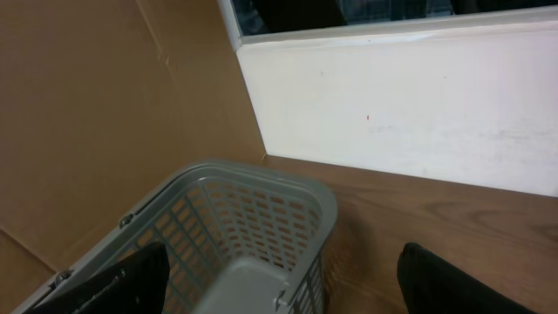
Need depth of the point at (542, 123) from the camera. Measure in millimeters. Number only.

537

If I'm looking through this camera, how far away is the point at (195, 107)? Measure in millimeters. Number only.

669

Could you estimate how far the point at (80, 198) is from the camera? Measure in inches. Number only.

19.0

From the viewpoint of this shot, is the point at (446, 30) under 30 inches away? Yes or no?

Yes.

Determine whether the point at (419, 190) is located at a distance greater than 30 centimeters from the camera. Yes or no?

Yes.

